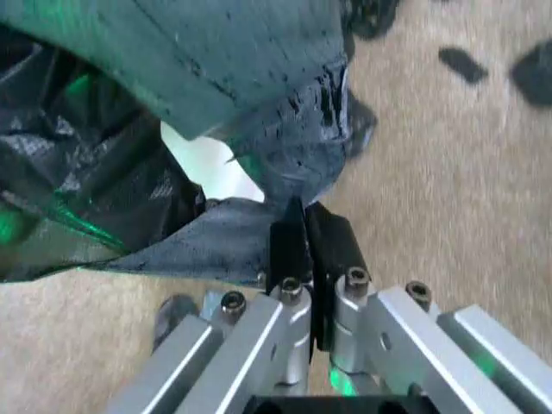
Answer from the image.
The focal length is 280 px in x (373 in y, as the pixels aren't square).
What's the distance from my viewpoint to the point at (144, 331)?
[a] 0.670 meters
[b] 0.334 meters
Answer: b
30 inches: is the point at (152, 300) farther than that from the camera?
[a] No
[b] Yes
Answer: a
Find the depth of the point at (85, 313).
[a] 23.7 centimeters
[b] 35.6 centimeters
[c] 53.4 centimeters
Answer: b
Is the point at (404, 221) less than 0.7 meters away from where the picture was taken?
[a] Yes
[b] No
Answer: a
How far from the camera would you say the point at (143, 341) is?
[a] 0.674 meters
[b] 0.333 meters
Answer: b
